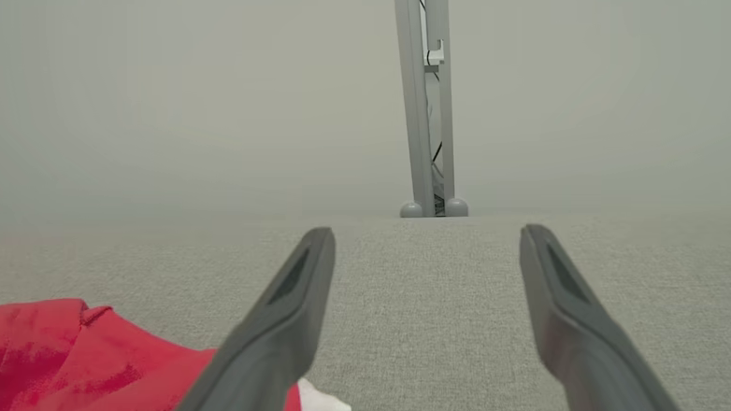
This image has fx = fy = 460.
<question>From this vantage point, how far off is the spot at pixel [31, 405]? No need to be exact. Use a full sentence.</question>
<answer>The spot at pixel [31, 405] sits 25 cm from the camera.</answer>
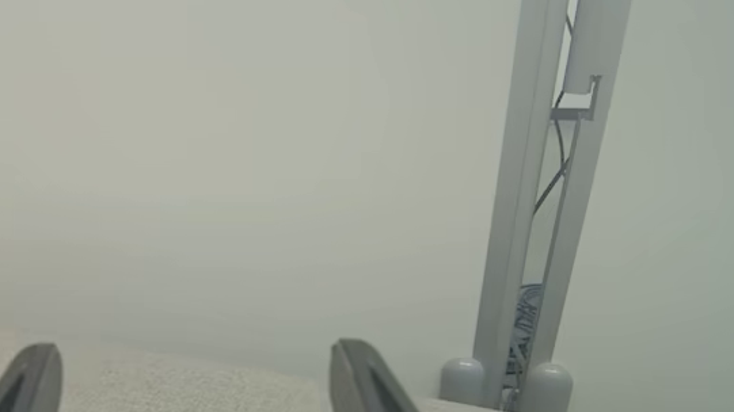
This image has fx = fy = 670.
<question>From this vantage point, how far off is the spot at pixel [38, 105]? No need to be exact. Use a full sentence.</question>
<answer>The spot at pixel [38, 105] sits 66 cm from the camera.</answer>
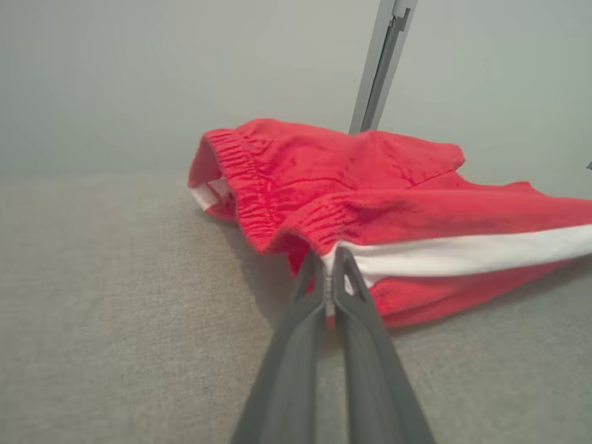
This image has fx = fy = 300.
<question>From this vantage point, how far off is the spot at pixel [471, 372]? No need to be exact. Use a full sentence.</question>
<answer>The spot at pixel [471, 372] sits 15 cm from the camera.</answer>
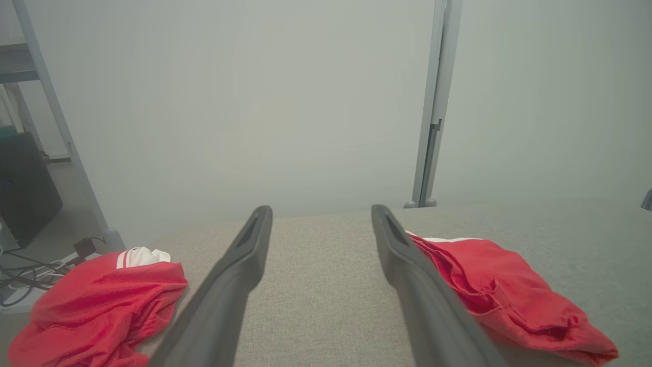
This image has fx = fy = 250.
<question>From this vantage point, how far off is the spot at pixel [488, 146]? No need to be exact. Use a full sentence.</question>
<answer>The spot at pixel [488, 146] sits 80 cm from the camera.</answer>
